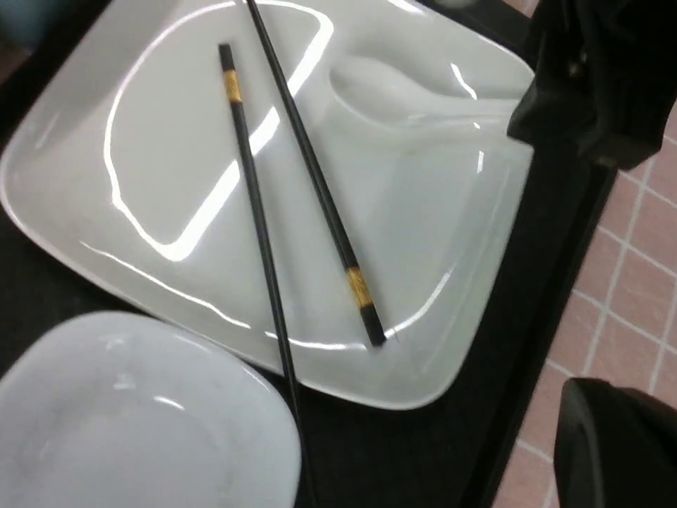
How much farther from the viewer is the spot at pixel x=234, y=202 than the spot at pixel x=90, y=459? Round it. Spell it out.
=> Two inches
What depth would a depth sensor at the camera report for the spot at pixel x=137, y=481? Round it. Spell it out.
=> Eleven inches
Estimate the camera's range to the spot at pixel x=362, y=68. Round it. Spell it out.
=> Fifteen inches
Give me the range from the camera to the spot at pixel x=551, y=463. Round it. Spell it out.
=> Three inches
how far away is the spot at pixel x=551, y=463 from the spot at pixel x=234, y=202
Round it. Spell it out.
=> Eleven inches
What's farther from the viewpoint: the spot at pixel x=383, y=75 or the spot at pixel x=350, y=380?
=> The spot at pixel x=383, y=75
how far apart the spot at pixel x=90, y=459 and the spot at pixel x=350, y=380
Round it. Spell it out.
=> Five inches
